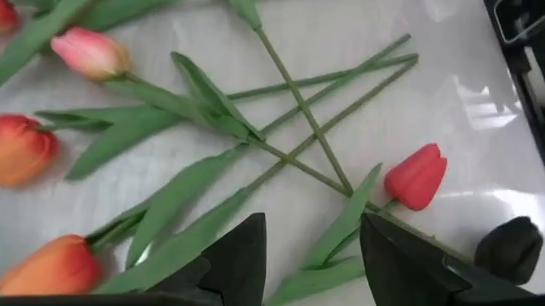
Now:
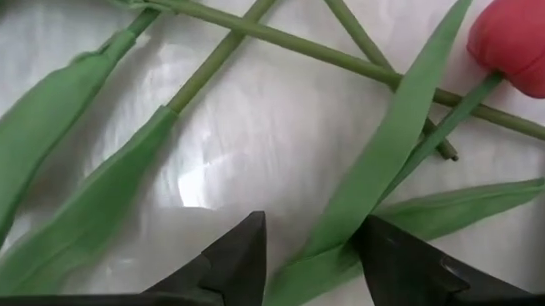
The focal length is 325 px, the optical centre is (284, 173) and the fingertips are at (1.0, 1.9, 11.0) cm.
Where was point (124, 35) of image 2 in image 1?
[231, 151]
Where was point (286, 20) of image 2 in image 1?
[307, 159]
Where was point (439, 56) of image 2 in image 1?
[369, 184]
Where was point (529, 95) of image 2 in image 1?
[410, 209]
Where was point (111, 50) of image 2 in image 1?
[224, 157]
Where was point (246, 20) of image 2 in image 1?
[289, 156]
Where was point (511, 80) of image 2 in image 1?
[402, 202]
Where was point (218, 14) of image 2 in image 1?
[276, 151]
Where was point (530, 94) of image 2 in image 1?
[410, 208]
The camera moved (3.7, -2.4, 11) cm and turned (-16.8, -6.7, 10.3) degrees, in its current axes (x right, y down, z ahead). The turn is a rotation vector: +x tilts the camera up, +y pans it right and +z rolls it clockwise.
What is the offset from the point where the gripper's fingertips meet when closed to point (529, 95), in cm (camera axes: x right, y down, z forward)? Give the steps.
Same point in image 1: (410, 209)
Lens distortion: small
Without the rotation = (410, 209) rotated by (16.8, 6.7, -10.3) degrees = (455, 84)
Shift in x = 455 − 529 = -74 px
Pixels from centre = 455 − 284 = 171 px
Depth = (focal length × move right − pixels from centre × move ahead) / shift = (325 × 3.7 − 171 × 11) / (-74) = (1202.5 − 1881) / (-74) = -678.5 / (-74) = 9.2 cm
Right of the camera = (x − centre x) × depth / focal length = (529 − 284) × 9.2 / 325 = 6.9 cm
Down from the camera = (y − centre y) × depth / focal length = (95 − 173) × 9.2 / 325 = -2.2 cm
Offset = (right, down, depth) − fingertips = (6.9, -2.2, 9.2) − (1.0, 1.9, 11.0) = (5.9, -4.1, -1.8) cm
Would the fingertips close on that exact spot? no
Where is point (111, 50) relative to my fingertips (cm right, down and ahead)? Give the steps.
Same point in image 1: (224, 157)
Lens distortion: small
Without the rotation = (224, 157) rotated by (16.8, 6.7, -10.3) degrees = (250, 67)
Shift in x = 250 − 111 = 139 px
Pixels from centre = 250 − 284 = -34 px
Depth = (focal length × move right − pixels from centre × move ahead) / shift = (325 × 3.7 − (-34) × 11) / 139 = (1202.5 − (-374)) / 139 = 1576.5 / 139 = 11.3 cm
Right of the camera = (x − centre x) × depth / focal length = (111 − 284) × 11.3 / 325 = -6.0 cm
Down from the camera = (y − centre y) × depth / focal length = (50 − 173) × 11.3 / 325 = -4.3 cm
Offset = (right, down, depth) − fingertips = (-6.0, -4.3, 11.3) − (1.0, 1.9, 11.0) = (-7.0, -6.2, 0.3) cm
Would the fingertips close on that exact spot? no
